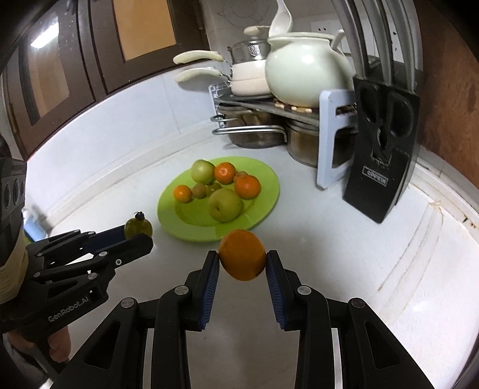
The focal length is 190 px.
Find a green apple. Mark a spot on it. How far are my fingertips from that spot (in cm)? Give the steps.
Where the fingertips would meet: pixel (243, 256), depth ≈ 12.9 cm
Green apple: pixel (225, 204), depth ≈ 25.4 cm
Forward = object depth - fingertip depth = 25.4 - 12.9 = 12.5 cm
Right of the fingertips ≈ -2.4 cm
Down from the fingertips ≈ -3.8 cm
Total distance = √(forward² + right² + down²) = √(12.5² + (-2.4)² + (-3.8)²) = 13.3 cm
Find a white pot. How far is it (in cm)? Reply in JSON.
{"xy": [305, 64], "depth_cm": 19.5}
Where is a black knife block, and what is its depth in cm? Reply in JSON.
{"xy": [378, 181], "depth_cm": 20.5}
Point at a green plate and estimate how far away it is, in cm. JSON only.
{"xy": [190, 222], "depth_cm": 29.3}
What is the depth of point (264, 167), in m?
0.35
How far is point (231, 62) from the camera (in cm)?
42.2
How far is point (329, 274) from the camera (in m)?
0.20
